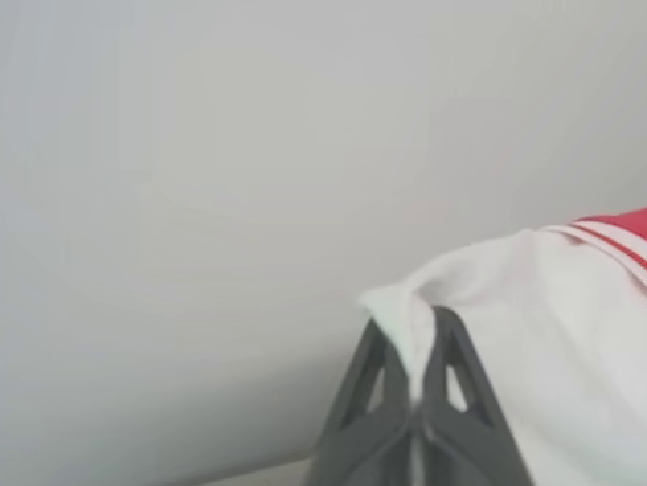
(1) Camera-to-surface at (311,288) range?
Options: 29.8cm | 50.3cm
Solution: 50.3cm
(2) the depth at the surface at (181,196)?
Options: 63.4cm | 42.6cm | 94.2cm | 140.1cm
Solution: 42.6cm
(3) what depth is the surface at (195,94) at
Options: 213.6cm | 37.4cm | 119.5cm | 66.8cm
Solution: 37.4cm
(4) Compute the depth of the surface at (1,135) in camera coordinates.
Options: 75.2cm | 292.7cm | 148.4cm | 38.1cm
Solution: 38.1cm
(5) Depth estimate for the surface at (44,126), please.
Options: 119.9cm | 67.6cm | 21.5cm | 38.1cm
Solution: 38.1cm
